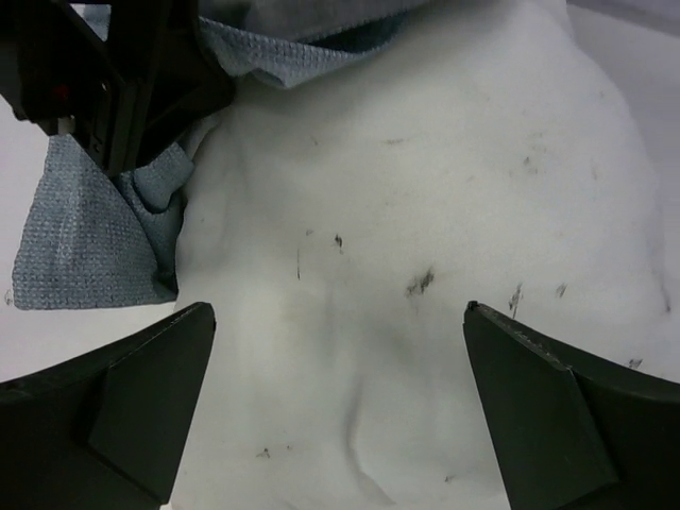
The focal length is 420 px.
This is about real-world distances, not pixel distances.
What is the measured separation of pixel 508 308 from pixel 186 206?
0.604 ft

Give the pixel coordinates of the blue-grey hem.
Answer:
(85,234)

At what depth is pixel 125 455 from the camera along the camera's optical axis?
0.090m

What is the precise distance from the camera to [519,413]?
0.103 m

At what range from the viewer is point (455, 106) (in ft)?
0.652

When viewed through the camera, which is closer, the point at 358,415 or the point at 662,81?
the point at 358,415

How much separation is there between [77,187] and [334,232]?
0.120 m

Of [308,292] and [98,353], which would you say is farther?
[308,292]

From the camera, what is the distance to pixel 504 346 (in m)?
0.112

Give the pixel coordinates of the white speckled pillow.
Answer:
[425,213]

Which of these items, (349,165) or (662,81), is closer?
(349,165)

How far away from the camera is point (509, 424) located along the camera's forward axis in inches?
4.29

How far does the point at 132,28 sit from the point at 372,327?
151 mm

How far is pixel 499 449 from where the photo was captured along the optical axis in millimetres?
115

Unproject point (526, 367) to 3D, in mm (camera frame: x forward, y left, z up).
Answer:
(98, -45, -27)

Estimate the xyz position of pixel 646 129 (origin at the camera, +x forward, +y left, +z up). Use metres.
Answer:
(0.337, -0.253, 0.101)

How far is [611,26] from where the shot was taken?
37.3cm

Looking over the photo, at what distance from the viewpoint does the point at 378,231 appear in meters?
0.198

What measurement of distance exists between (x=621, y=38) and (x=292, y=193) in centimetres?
35.3
